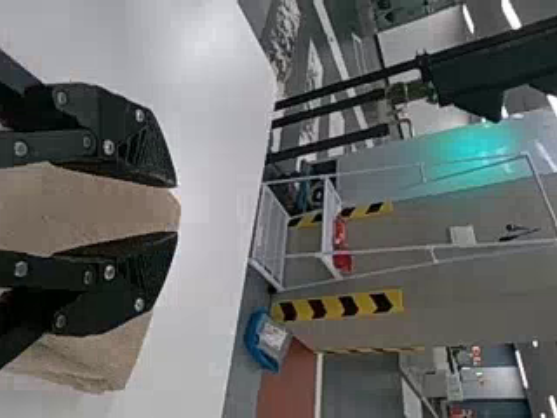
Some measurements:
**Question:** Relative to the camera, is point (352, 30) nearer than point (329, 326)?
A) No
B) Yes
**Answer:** A

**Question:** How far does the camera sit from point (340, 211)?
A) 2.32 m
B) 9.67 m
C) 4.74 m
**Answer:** A

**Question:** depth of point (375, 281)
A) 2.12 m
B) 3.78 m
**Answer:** A

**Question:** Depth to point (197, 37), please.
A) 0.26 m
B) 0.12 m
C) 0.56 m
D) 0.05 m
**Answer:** C

